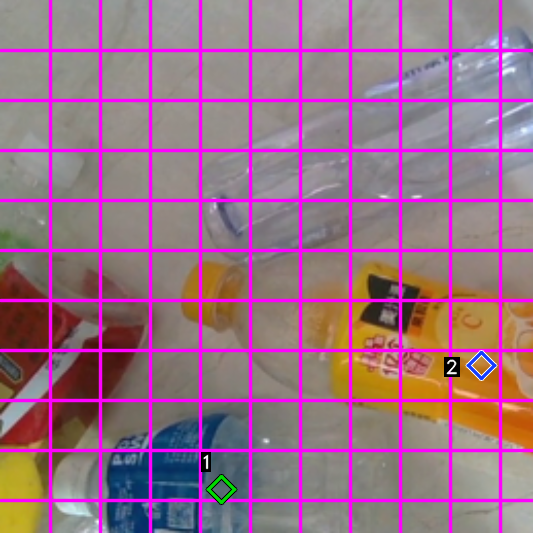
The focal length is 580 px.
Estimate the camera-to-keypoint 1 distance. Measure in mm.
247

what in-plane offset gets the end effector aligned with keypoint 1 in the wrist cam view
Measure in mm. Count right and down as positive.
[-42, +127]

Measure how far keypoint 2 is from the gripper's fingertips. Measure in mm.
132

